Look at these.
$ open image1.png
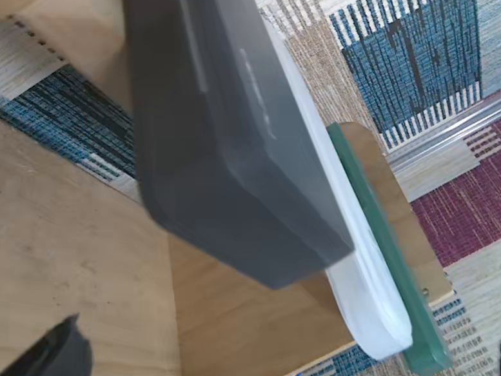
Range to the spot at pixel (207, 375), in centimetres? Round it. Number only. 46
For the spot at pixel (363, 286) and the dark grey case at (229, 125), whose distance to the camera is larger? spot at pixel (363, 286)
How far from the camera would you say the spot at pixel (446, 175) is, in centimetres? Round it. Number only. 84
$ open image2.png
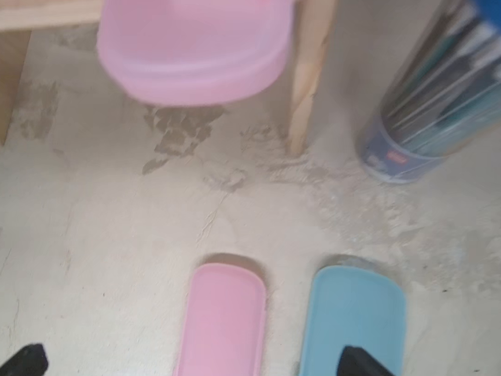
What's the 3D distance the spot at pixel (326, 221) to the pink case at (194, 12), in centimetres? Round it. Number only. 25
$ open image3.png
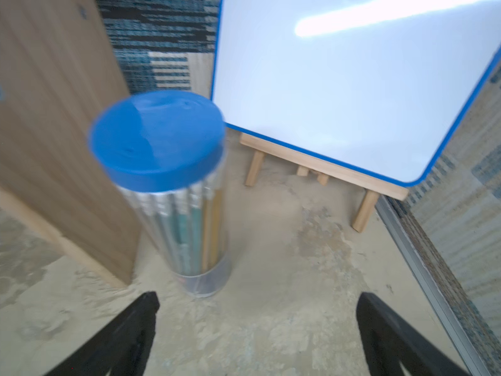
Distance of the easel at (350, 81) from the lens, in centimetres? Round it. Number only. 24
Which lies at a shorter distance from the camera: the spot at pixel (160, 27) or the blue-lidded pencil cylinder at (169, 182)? blue-lidded pencil cylinder at (169, 182)
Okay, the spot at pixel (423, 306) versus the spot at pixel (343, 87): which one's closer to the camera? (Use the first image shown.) spot at pixel (423, 306)
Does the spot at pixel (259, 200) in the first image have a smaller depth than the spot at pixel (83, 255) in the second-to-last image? yep
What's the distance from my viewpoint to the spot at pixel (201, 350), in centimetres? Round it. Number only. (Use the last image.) 23
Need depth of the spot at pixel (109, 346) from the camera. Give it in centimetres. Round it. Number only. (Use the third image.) 7
